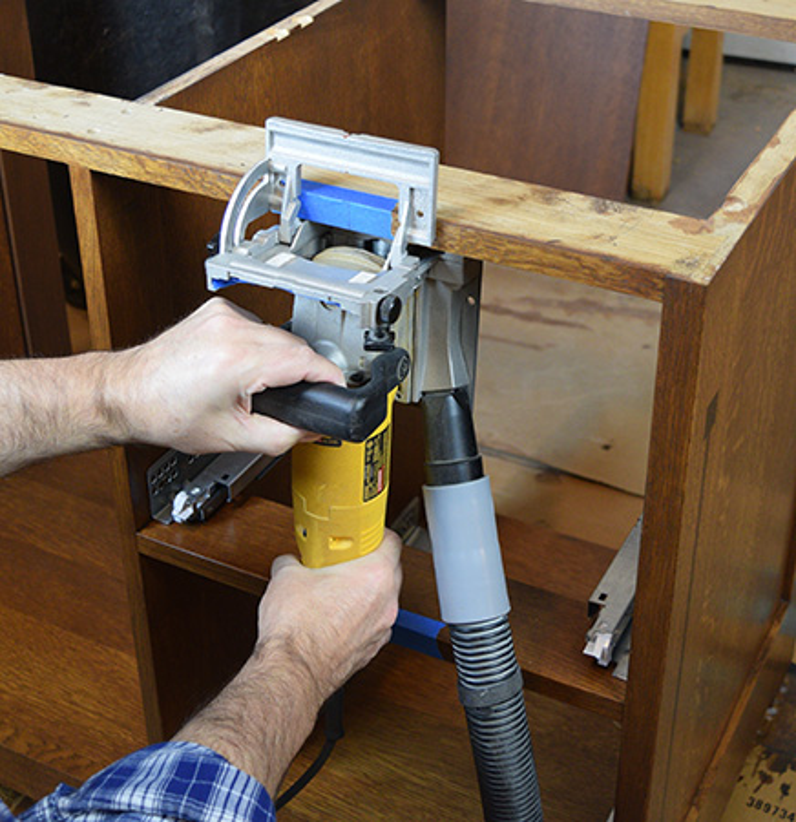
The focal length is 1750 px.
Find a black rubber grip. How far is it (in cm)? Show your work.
Pixel: (336, 400)
Opposite edges: (254, 411), (406, 375)
Span in pixels = √((406 - 254)² + (411 - 375)²) = 156 px
True span ≈ 10.9 cm
Distance from the camera = focal length × true span / span in pixels = 1750 × 10.9 / 156 = 122.3 cm
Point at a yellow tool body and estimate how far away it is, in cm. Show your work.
Pixel: (342, 495)
Opposite edges: (316, 567), (393, 391)
Span in pixels = √((393 - 316)² + (567 - 391)²) = 192 px
True span ≈ 14.8 cm
Distance from the camera = focal length × true span / span in pixels = 1750 × 14.8 / 192 = 134.9 cm
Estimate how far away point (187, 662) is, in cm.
170.5
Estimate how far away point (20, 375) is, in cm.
141.3
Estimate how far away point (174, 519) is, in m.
1.56
